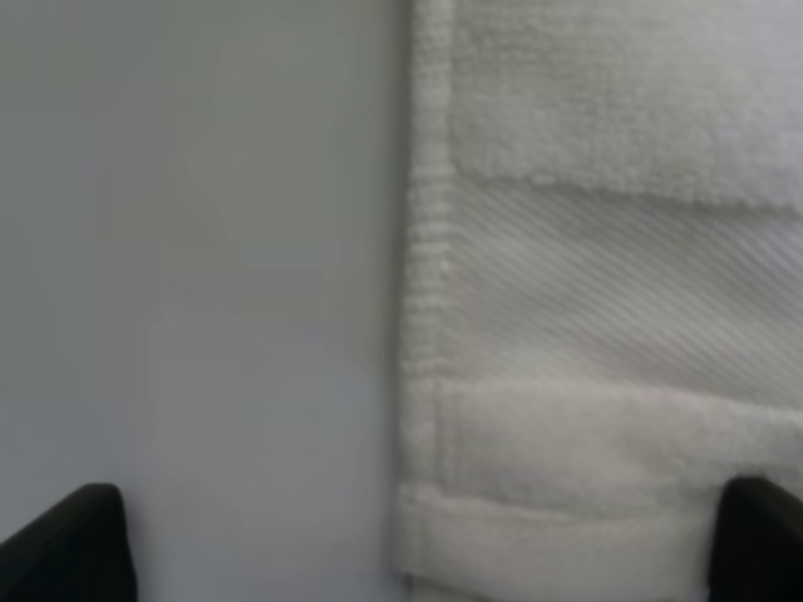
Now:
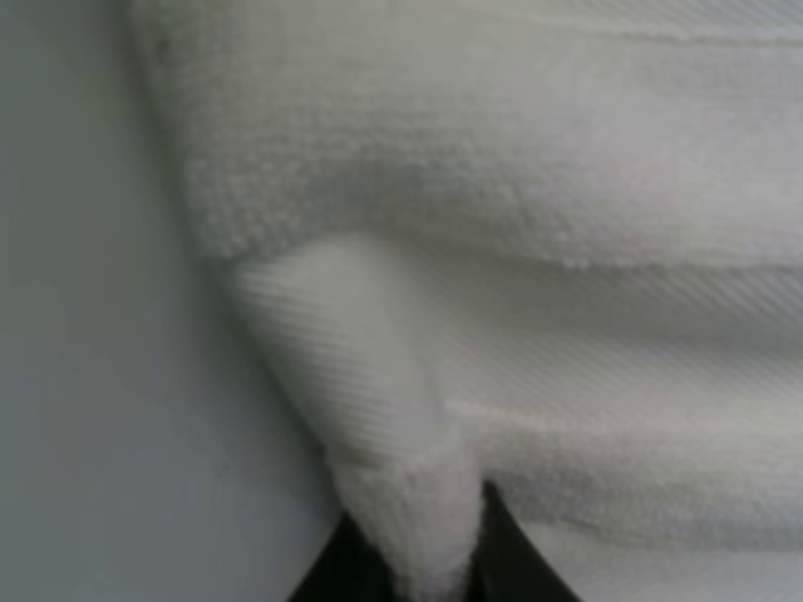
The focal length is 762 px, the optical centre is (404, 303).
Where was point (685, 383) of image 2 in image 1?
out of view
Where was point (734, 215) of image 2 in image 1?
out of view
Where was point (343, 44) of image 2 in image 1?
out of view
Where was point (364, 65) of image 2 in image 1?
out of view
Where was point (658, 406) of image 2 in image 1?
out of view
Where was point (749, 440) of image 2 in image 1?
out of view
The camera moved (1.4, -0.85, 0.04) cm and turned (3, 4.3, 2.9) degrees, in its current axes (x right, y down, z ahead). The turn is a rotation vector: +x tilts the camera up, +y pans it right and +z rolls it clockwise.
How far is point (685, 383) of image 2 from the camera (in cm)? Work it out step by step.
Match in image 1: out of view, so can't triangulate
Depth ≈ 10.5 cm
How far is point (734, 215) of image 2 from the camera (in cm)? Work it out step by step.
Match in image 1: out of view, so can't triangulate
Depth ≈ 9.4 cm
